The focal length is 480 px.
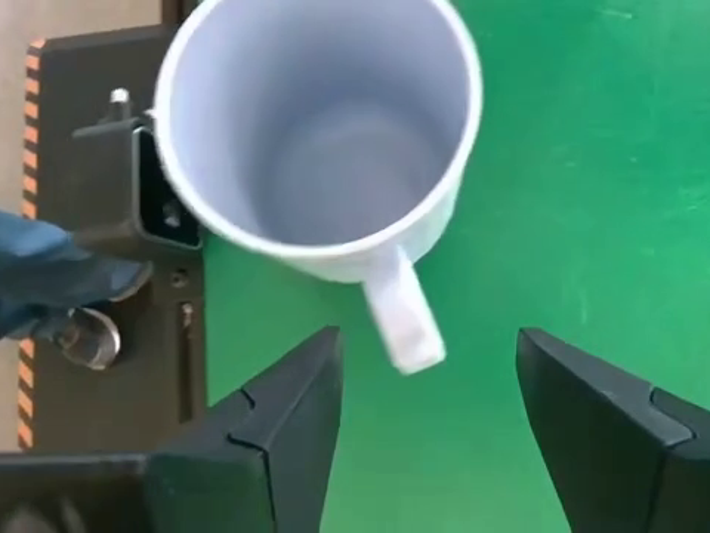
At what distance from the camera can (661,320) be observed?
0.621 ft

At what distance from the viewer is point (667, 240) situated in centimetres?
19.3

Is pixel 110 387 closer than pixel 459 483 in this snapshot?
No

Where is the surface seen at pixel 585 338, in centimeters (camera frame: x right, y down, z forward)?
(9.7, 3.0, 19.4)

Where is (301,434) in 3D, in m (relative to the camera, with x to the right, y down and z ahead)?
(-0.008, 0.025, 0.071)

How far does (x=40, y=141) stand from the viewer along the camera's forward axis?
3.938 ft

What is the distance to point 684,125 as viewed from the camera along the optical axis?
0.199 m

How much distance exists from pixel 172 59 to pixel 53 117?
50.86 inches

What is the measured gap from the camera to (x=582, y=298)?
19.7 centimetres

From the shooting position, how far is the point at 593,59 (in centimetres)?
21.0

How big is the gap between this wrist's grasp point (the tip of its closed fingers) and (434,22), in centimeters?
9.0

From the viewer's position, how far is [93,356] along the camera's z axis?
1101 mm

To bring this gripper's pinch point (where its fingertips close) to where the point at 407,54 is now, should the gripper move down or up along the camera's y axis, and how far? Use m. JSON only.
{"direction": "up", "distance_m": 0.087}

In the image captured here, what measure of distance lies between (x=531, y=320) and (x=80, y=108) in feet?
4.216

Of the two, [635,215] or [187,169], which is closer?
[187,169]

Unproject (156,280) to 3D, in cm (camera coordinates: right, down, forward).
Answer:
(-8.9, 0.6, 22.4)

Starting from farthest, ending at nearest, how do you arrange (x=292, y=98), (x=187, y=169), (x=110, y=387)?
(x=110, y=387) → (x=292, y=98) → (x=187, y=169)

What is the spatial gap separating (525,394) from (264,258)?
0.491 ft

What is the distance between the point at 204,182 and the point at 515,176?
0.133 m

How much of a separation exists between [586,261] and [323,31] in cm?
13.8

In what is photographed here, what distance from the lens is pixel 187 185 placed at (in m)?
0.128

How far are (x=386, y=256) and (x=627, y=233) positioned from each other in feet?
0.423

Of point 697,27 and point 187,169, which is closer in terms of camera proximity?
point 187,169

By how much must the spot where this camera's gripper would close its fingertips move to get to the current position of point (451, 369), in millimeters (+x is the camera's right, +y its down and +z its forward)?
(21, 25, 95)

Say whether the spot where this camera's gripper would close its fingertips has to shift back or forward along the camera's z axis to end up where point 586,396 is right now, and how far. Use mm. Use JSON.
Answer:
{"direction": "back", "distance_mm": 34}

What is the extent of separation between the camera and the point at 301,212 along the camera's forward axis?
20.0 cm

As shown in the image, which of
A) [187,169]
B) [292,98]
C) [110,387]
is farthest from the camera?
[110,387]
